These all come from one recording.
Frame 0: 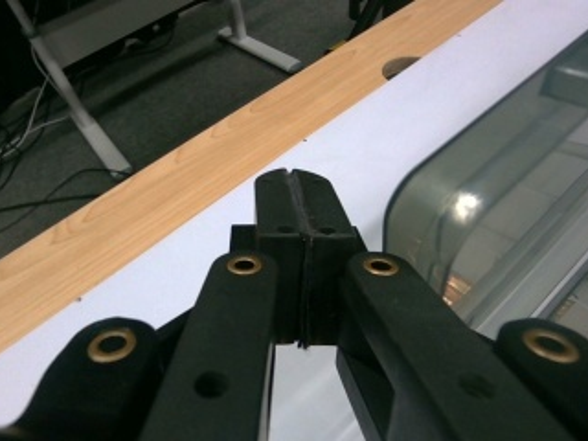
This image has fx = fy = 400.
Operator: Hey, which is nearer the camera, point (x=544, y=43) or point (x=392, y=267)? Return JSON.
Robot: {"result": "point (x=392, y=267)"}
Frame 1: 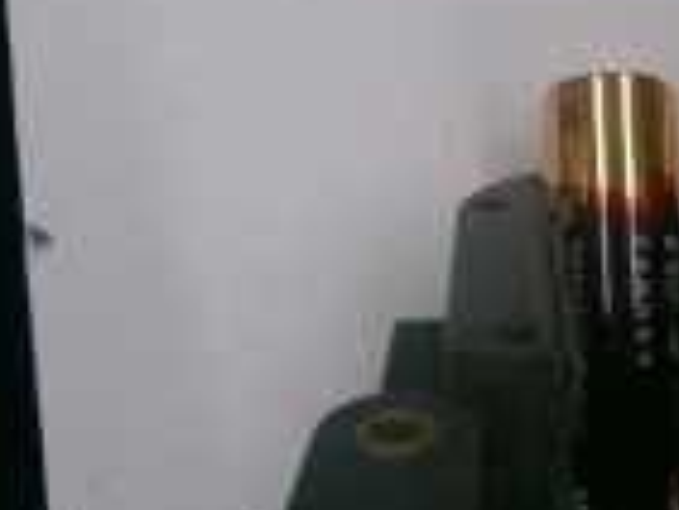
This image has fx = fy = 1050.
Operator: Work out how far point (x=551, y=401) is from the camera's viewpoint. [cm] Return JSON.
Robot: {"result_cm": 7.1}
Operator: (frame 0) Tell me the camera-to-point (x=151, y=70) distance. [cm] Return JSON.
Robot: {"result_cm": 173.3}
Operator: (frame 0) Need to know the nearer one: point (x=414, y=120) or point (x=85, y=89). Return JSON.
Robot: {"result": "point (x=414, y=120)"}
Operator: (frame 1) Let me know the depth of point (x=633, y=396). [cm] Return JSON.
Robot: {"result_cm": 8.2}
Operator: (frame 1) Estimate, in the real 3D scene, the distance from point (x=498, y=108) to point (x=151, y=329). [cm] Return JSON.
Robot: {"result_cm": 4.7}
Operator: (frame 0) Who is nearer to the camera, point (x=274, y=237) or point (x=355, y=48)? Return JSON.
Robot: {"result": "point (x=274, y=237)"}
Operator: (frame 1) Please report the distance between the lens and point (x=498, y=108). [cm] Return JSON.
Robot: {"result_cm": 12.3}
